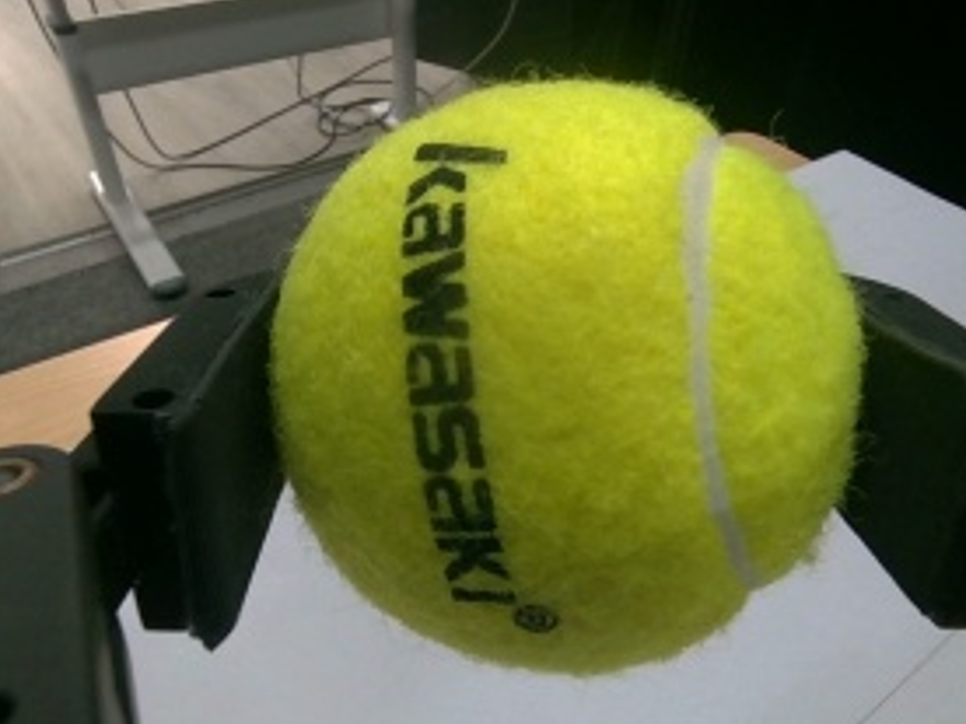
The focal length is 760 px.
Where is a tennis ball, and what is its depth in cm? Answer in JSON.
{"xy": [565, 344], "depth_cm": 7.1}
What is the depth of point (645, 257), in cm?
7.1
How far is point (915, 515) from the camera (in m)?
0.089
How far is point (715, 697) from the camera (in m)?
0.292
